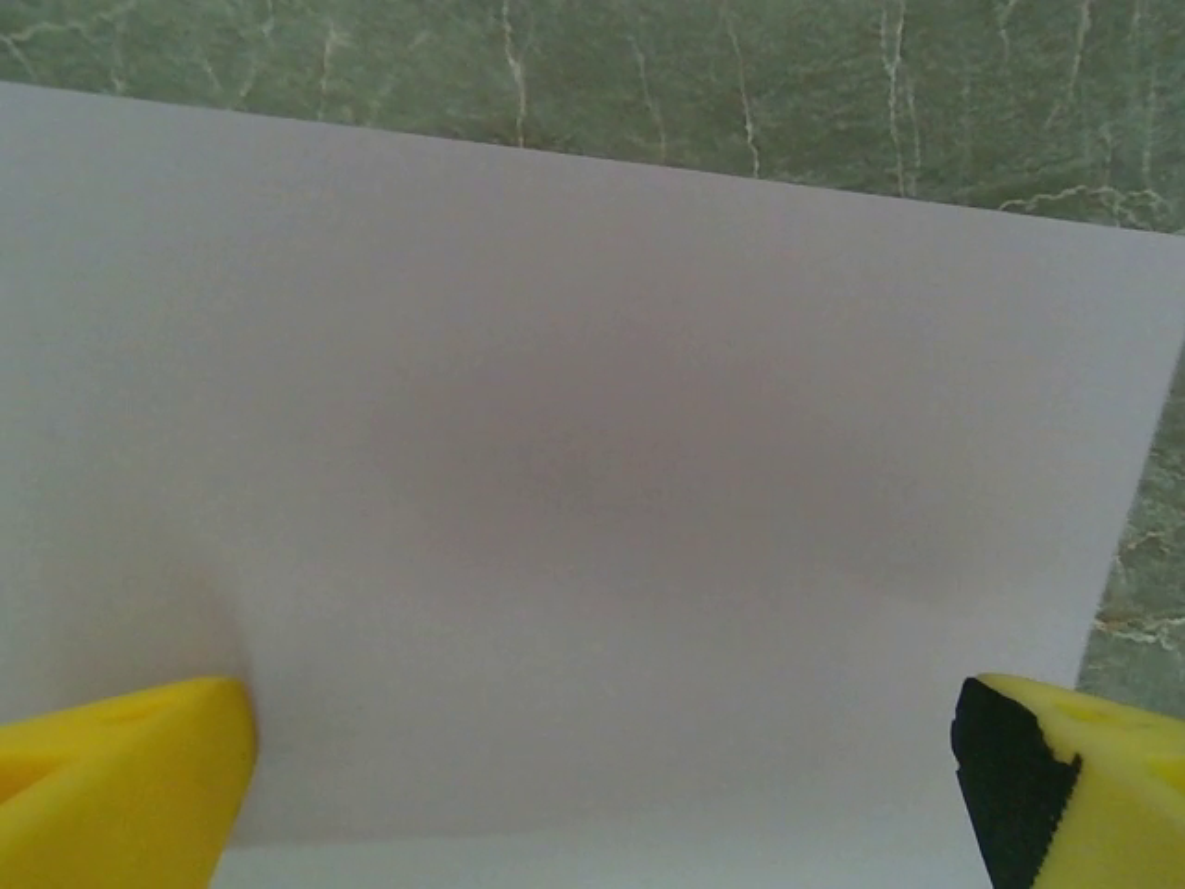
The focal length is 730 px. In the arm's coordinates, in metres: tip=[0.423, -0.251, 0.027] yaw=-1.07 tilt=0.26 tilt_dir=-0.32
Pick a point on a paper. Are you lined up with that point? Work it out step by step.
Paper: pixel (602, 504)
Going straight down, the gripper lands at: (580, 674)
Error right in the picture: about 0.004 m
Error up in the picture: about 0.025 m
Picture right, in the arm's axes = (cos(yaw), sin(yaw)) = (cos(-1.07), sin(-1.07)) = (0.480, -0.877)
Picture up, in the arm's axes = (-sin(yaw), cos(yaw)) = (0.877, 0.480)
Move = error right * picture right + error up * picture up = 0.004 * (0.480, -0.877) + 0.025 * (0.877, 0.480) = (0.024, 0.008) m
Target = tip + move = (0.423, -0.251) + (0.024, 0.008) = (0.447, -0.243) m
Length of the move = sqrt(0.024^2 + 0.008^2) = 0.025 m
Lined up (within 0.02 m)? 0.025 >= 0.02, so no
